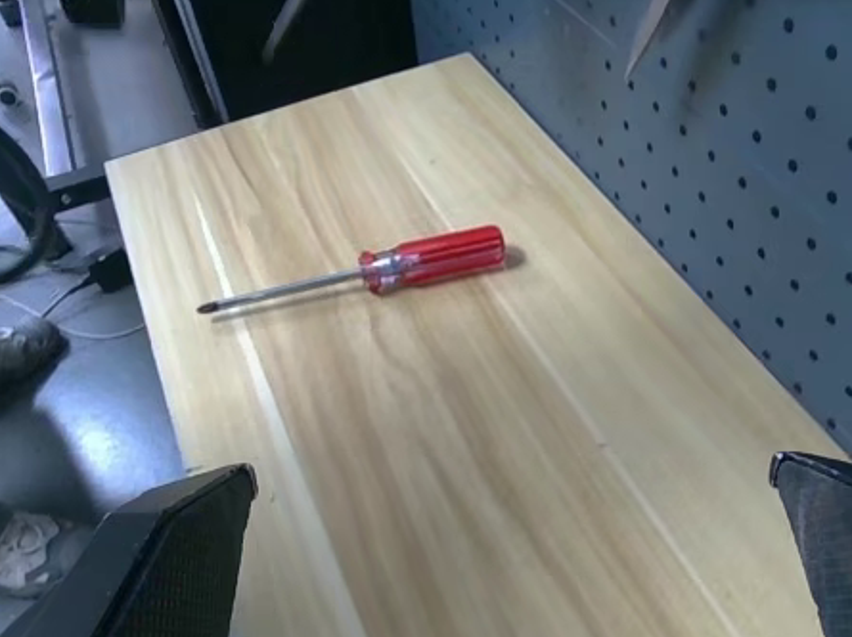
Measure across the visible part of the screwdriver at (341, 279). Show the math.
True size ≈ 18.2 cm
Edge pixels: (198, 311), (504, 243)
Size in the image = √((504 - 198)² + (311 - 243)²) = 313 px
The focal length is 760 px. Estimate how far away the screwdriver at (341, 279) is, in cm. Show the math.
Depth = focal length · true size / size in the image = 760 · 18.2 / 313 = 44.2 cm
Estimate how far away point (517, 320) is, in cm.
41.9
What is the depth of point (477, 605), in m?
0.320
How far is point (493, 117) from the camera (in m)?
0.543
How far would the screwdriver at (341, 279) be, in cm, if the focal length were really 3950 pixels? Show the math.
Depth = focal length · true size / size in the image = 3950 · 18.2 / 313 = 229.7 cm
